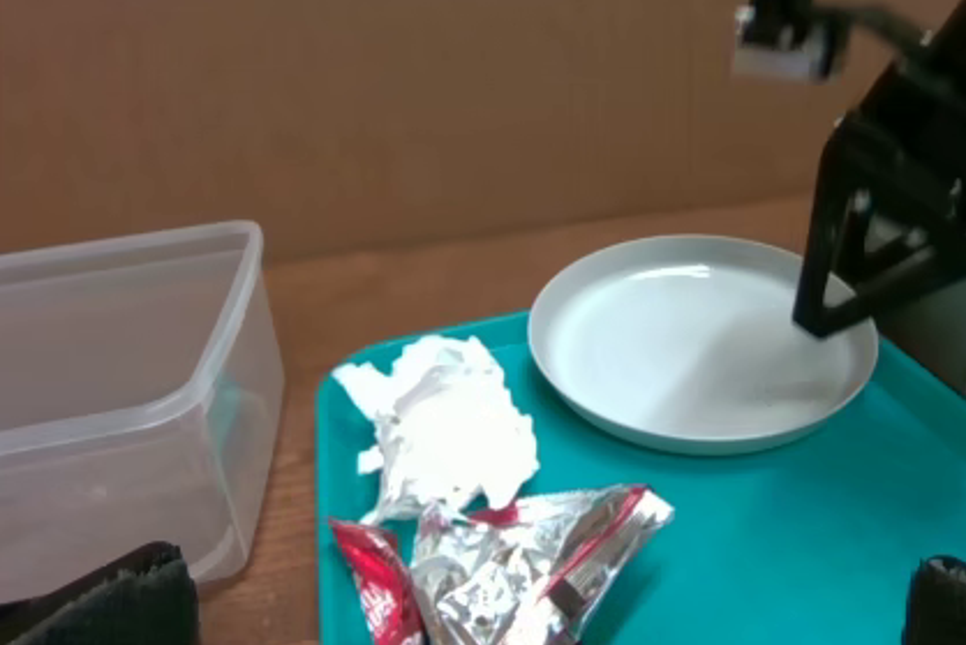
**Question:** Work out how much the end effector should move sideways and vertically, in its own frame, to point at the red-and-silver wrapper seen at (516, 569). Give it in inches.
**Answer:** The gripper should go 0.5 inches to the left and 5.1 inches down.

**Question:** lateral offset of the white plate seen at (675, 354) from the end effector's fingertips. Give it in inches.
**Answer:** Should be 2.8 inches to the right.

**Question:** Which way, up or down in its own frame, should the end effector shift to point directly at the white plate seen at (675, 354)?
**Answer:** For pointing at the white plate seen at (675, 354), the required vertical shift in the gripper's own frame is down.

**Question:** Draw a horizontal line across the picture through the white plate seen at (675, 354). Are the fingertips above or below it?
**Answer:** The fingertips appear below the white plate seen at (675, 354) in the picture.

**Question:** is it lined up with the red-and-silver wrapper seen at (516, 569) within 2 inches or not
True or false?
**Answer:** false

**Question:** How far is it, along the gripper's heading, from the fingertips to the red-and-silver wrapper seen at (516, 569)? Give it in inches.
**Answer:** About 5.3 inches.

